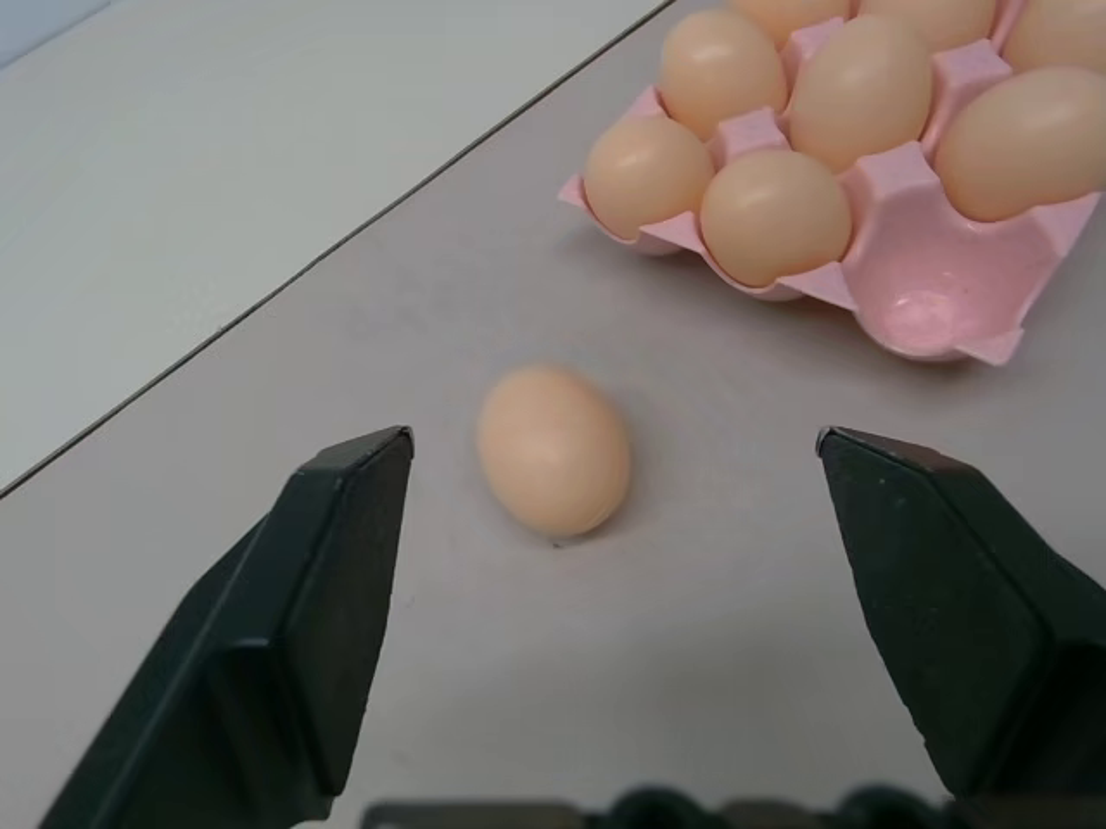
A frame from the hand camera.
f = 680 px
- Tell me if the loose egg located at (553, 448) would slide into a 0.9 inches opening without touching the sides.
- nope
- Where along the depth axis is the pink egg carton located at (942, 287), counting from the camera? A rough figure will do.
- ~7 inches
- Find the distance between the loose egg located at (553, 448) and the camera. A rough figure will do.
- ~7 inches
